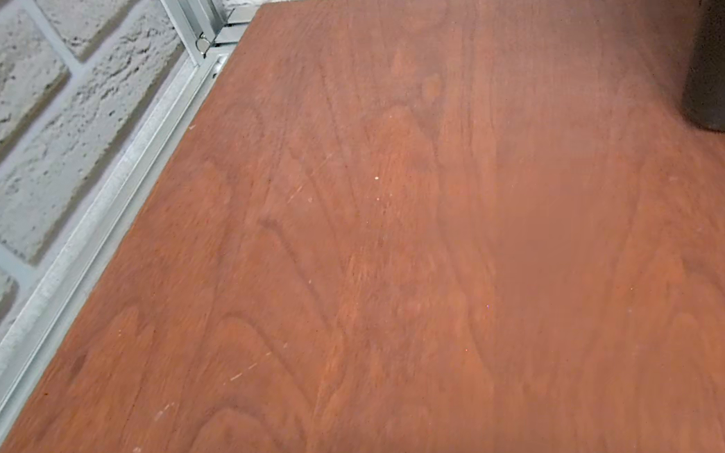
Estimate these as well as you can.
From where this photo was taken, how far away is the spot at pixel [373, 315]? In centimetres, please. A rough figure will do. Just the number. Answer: 20
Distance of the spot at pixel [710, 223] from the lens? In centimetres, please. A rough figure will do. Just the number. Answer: 18
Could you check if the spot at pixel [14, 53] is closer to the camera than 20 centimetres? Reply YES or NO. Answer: NO
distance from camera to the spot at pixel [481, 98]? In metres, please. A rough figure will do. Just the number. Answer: 0.28
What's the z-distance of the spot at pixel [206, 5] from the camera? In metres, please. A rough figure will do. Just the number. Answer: 0.43
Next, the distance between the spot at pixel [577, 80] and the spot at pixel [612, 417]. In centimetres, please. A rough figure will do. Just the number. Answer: 19
